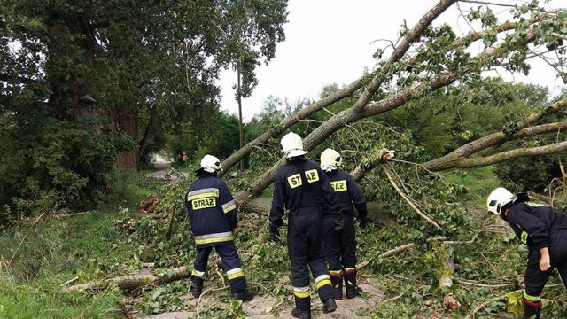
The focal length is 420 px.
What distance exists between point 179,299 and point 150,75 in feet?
18.7

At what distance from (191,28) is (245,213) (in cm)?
465

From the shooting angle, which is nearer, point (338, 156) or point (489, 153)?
point (338, 156)

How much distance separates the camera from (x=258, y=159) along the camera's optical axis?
24.2ft

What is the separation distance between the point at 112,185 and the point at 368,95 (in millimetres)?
6894

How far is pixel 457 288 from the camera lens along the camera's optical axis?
3852 mm

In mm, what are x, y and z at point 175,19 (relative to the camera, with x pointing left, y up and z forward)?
(2317, 3022, 9141)

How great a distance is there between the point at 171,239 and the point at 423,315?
376 centimetres

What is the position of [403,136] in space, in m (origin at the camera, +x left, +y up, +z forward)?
(-1.69, 0.33, 5.96)

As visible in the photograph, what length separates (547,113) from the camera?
213 inches

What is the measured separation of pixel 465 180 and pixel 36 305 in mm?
14672

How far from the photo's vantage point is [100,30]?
33.5ft

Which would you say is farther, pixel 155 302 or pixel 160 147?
pixel 160 147

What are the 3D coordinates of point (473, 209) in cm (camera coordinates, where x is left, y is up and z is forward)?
(-288, -76, 645)

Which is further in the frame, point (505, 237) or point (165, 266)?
point (165, 266)

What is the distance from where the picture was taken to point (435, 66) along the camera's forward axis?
16.3 ft

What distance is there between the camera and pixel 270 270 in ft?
16.1

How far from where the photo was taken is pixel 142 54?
28.9 ft

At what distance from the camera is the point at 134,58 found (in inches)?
347

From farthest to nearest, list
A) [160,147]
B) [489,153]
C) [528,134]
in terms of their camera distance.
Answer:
[160,147] > [489,153] > [528,134]

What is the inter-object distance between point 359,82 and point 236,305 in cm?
449

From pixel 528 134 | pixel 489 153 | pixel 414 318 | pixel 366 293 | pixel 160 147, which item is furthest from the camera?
pixel 160 147

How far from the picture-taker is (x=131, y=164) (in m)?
16.0
